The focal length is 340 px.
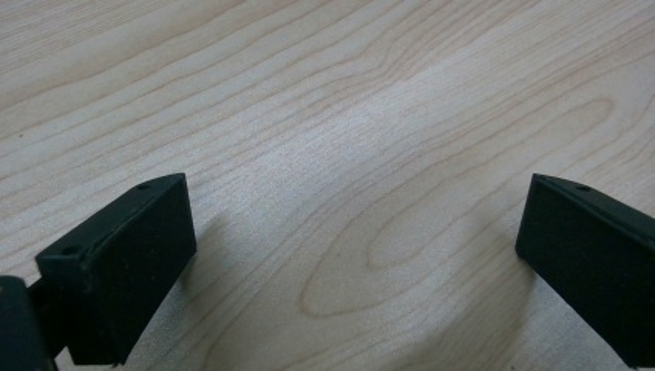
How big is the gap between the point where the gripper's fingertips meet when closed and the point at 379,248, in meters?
0.022

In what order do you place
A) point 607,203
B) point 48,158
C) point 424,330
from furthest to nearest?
point 48,158
point 424,330
point 607,203

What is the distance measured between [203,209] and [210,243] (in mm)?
11

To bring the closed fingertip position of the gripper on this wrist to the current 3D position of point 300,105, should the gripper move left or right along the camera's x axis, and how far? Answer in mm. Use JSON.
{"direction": "left", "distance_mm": 19}

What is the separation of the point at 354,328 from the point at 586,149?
9.5 cm

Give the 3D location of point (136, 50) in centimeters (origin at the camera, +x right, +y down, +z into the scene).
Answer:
(-7.3, -5.2, 12.7)

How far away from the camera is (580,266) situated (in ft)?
0.225

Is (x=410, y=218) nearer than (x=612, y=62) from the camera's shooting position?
Yes

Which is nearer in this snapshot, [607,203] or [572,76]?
[607,203]

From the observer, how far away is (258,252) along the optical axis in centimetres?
9.6

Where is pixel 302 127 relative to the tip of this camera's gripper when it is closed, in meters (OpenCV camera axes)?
(-0.018, -0.022, 0.001)

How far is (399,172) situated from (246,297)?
59mm

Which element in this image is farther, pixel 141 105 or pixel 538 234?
pixel 141 105

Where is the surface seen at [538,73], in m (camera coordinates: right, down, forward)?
(0.077, -0.041, 0.122)

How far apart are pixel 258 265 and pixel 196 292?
0.059ft

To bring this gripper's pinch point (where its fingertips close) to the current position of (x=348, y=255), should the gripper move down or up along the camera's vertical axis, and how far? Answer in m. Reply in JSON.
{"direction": "down", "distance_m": 0.018}

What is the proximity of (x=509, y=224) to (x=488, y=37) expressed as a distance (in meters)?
0.076

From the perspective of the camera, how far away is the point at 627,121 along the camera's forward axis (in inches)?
4.48

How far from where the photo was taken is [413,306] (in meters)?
0.090

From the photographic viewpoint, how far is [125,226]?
6.1cm

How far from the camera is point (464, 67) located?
12.4cm

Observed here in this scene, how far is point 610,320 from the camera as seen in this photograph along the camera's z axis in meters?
0.063

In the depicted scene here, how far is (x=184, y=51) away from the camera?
12.7 centimetres

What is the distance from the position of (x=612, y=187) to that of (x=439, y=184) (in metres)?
0.054

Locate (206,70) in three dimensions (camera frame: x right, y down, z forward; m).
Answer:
(-0.045, -0.042, 0.123)

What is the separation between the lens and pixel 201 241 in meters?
0.097

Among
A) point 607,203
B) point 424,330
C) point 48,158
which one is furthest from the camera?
point 48,158
